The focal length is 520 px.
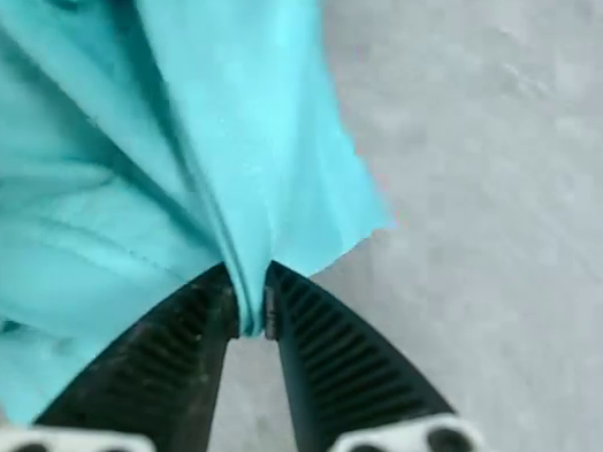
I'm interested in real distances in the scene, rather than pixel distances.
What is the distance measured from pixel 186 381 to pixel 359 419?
0.031m

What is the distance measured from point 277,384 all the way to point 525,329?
0.120 meters

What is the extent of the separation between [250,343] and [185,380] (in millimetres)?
141

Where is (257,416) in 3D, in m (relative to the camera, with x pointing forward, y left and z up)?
(0.252, 0.021, -0.090)

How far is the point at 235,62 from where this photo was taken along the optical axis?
0.133 meters

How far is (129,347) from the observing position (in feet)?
0.321

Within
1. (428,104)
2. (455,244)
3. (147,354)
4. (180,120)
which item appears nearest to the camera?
(147,354)

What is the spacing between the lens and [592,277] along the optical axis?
0.248m

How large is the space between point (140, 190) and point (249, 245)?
0.113 feet

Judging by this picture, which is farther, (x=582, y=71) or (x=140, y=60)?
(x=582, y=71)

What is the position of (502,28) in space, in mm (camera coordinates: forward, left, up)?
(196, -75, 74)

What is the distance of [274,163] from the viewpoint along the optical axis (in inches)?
5.51

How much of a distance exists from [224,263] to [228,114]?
0.038 m

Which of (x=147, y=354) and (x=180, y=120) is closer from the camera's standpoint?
(x=147, y=354)

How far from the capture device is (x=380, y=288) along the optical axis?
230 millimetres

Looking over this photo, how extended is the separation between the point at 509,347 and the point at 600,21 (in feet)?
0.491

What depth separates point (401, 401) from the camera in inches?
3.49

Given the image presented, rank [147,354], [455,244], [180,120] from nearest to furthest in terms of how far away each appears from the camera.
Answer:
[147,354], [180,120], [455,244]

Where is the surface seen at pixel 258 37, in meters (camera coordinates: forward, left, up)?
(0.138, 0.012, 0.051)

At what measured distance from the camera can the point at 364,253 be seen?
0.729 feet

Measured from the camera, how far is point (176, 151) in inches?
5.24

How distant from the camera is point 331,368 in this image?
9.8 centimetres

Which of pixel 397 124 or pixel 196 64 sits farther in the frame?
pixel 397 124
